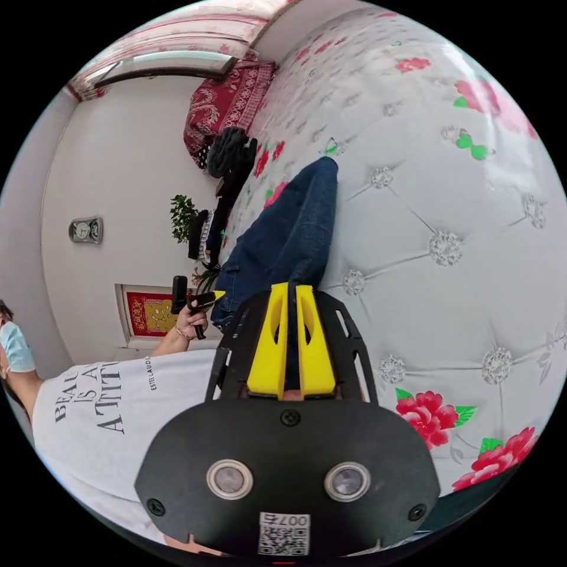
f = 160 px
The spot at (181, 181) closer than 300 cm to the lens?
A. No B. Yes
B
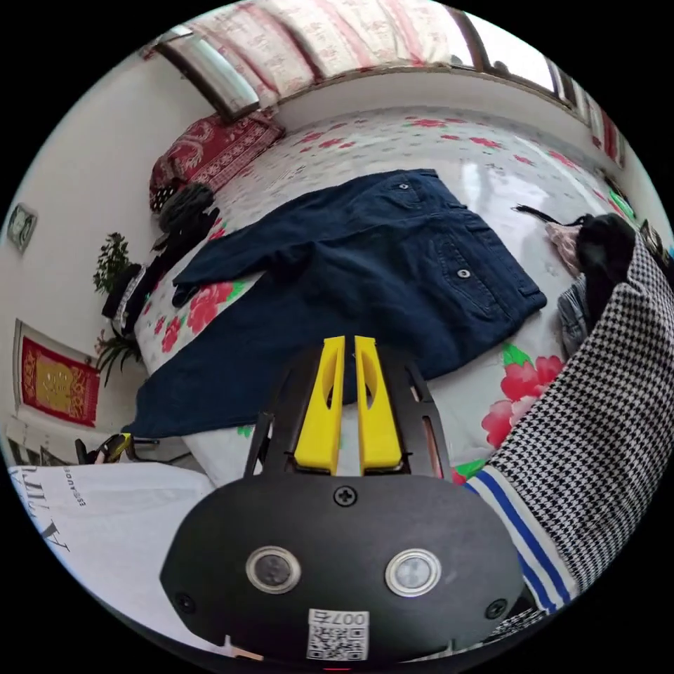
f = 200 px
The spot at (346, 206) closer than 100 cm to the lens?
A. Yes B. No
A
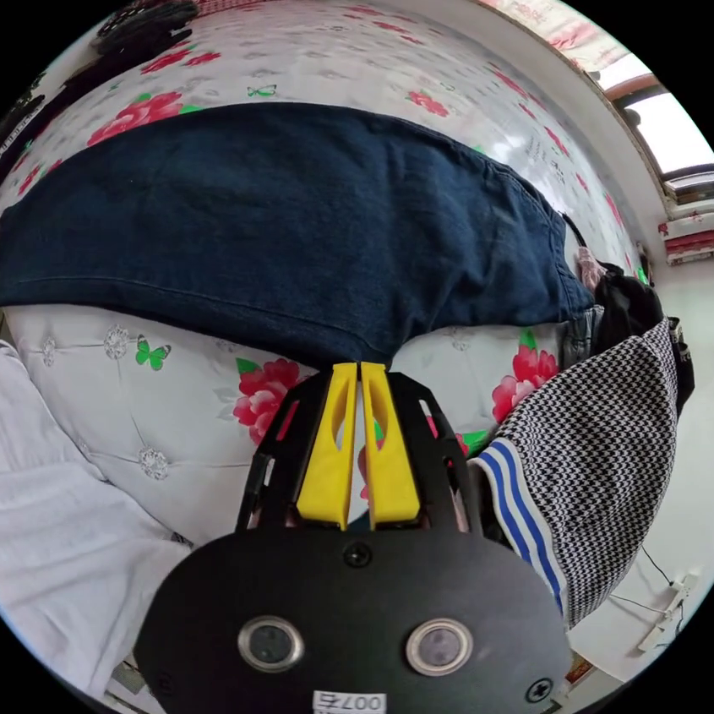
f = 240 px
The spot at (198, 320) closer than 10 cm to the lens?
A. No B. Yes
A
